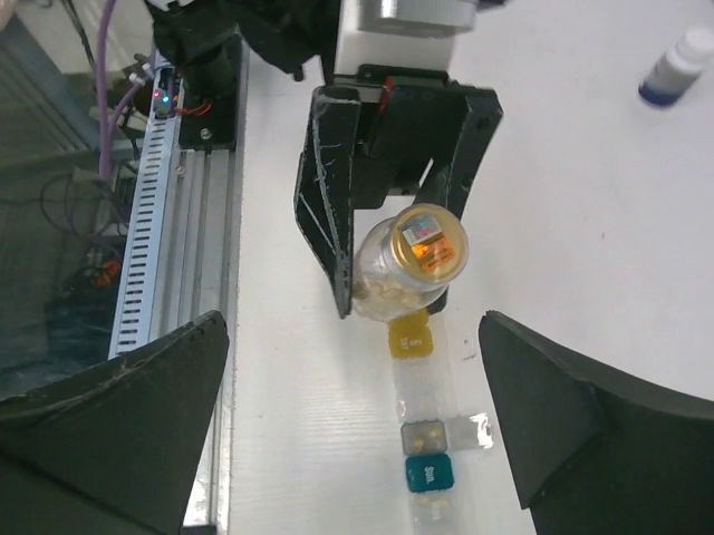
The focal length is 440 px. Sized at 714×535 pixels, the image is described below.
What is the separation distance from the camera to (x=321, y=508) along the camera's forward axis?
379 mm

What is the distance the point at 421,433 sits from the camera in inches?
15.08

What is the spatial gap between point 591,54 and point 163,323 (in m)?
0.666

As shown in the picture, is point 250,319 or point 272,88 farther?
point 272,88

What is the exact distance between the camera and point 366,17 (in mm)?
183

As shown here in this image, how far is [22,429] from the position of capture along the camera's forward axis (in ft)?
0.192

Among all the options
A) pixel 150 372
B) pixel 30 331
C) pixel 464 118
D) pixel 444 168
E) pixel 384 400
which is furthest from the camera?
pixel 30 331

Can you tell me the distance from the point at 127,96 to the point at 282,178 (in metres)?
0.242

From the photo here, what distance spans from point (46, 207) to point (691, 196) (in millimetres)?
771

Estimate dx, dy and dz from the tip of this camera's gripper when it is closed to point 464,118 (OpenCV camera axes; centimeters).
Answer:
(5.6, -9.6, 7.5)

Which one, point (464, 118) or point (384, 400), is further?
point (384, 400)

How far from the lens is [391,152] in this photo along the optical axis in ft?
0.823

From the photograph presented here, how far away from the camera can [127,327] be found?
446 millimetres

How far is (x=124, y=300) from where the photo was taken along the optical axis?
0.458 meters

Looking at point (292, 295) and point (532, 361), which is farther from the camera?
point (292, 295)

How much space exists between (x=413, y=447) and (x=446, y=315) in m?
0.137

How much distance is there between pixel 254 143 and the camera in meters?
0.539

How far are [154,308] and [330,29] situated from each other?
32.8 centimetres

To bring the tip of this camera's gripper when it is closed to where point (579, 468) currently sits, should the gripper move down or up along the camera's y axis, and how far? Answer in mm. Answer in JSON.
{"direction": "down", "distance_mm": 21}

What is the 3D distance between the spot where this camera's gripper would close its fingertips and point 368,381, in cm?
28.9

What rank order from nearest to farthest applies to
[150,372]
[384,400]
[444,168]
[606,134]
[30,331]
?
[150,372]
[444,168]
[384,400]
[30,331]
[606,134]

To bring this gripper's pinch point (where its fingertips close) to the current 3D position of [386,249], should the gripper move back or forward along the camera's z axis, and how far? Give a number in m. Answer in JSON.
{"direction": "forward", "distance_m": 0.053}

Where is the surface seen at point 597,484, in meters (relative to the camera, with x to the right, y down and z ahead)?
(0.044, 0.039, 0.079)

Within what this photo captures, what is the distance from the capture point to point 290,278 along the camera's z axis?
18.38 inches

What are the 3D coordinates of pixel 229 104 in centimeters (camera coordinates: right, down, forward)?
(-16.6, -21.4, 55.6)

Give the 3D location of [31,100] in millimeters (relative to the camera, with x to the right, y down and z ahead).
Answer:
(-452, -235, 594)

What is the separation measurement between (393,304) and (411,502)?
0.243 meters
